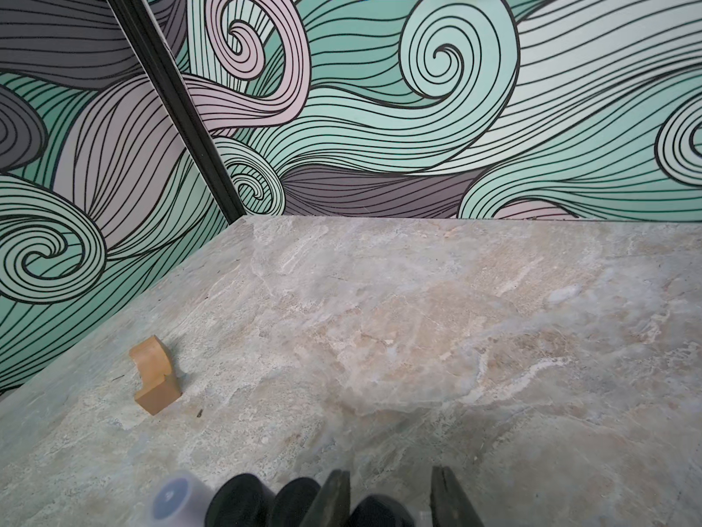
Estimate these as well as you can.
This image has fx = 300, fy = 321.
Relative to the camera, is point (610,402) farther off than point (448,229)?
No

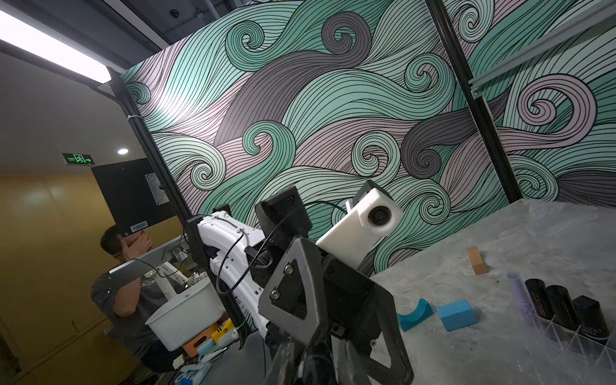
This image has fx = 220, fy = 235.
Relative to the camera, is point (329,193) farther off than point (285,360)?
Yes

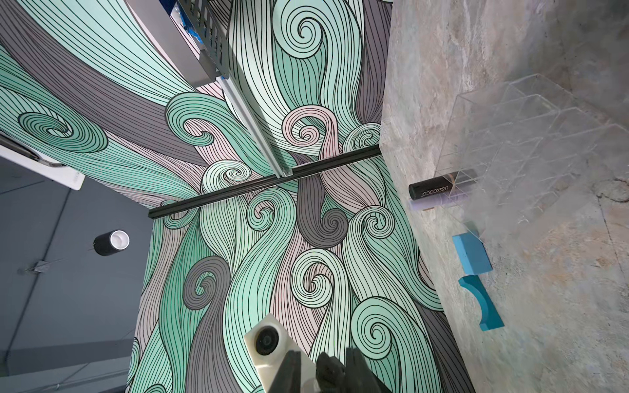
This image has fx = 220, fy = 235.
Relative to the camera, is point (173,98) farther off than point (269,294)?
No

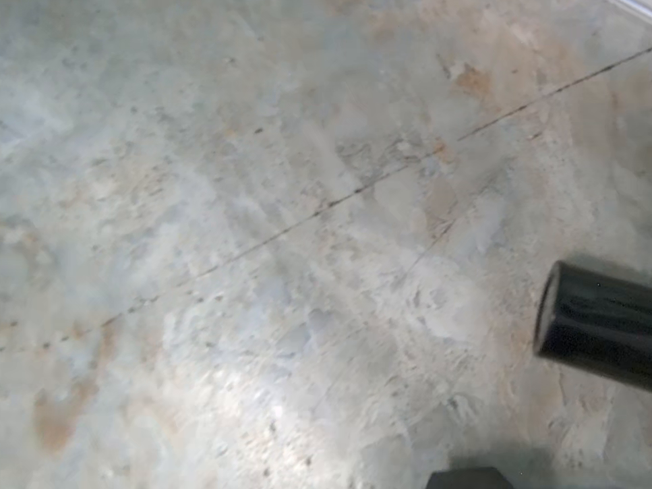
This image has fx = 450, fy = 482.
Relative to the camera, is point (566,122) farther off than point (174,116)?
No

